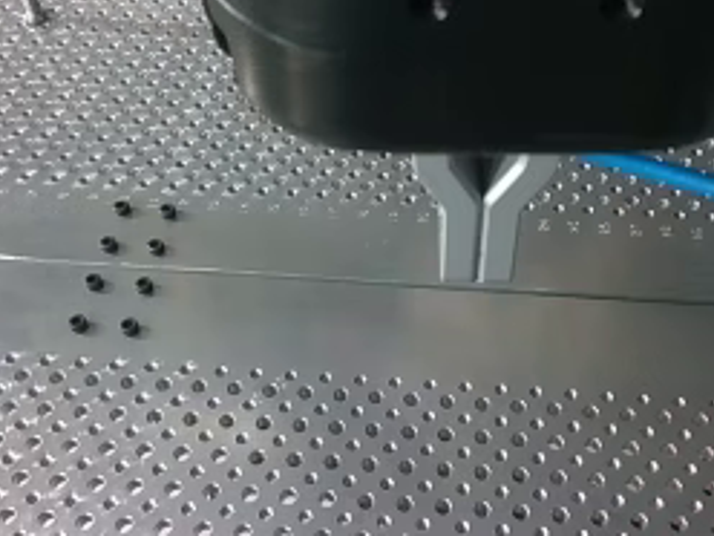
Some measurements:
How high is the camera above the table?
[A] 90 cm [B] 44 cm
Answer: B
